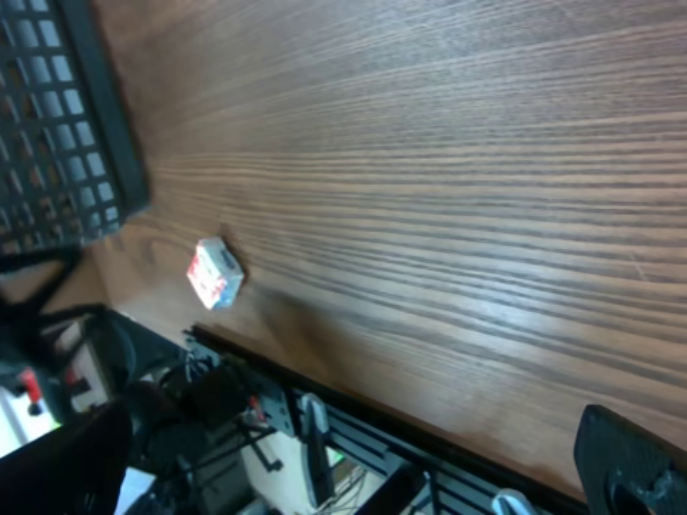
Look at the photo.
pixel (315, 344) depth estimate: 44.5 centimeters.
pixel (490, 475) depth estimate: 31.7 centimeters.
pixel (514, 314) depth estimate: 27.2 centimeters.
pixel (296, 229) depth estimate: 39.9 centimeters.
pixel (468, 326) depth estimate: 30.1 centimeters.
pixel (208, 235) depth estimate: 52.7 centimeters.
